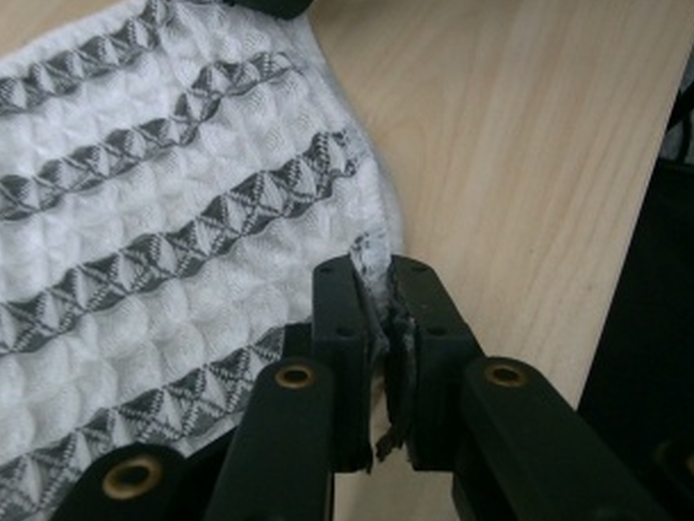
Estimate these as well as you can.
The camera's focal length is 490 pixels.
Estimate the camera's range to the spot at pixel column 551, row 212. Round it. 12cm
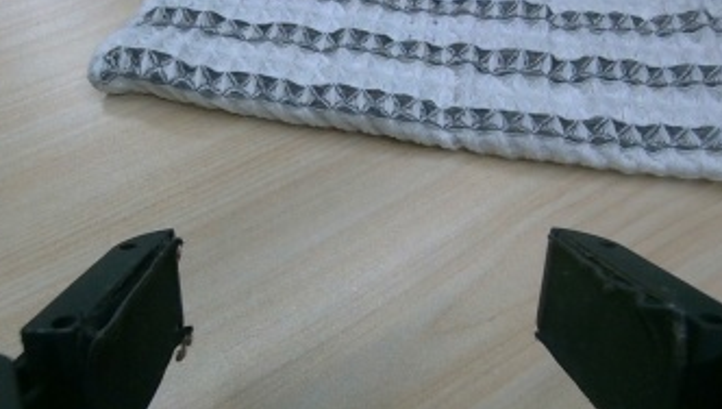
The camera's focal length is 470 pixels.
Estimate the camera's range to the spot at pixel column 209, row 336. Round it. 12cm
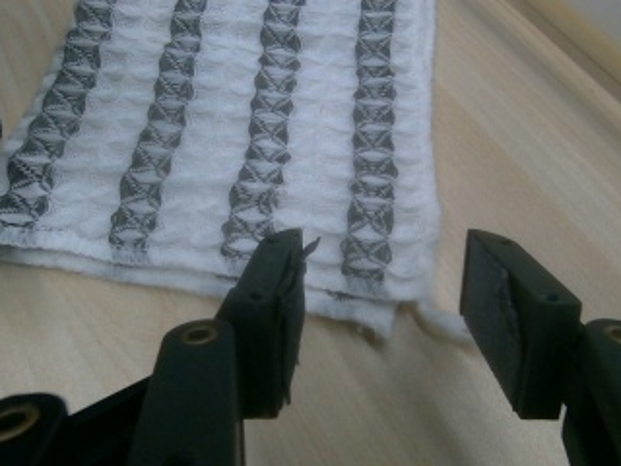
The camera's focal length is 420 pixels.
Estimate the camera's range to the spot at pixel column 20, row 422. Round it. 6cm
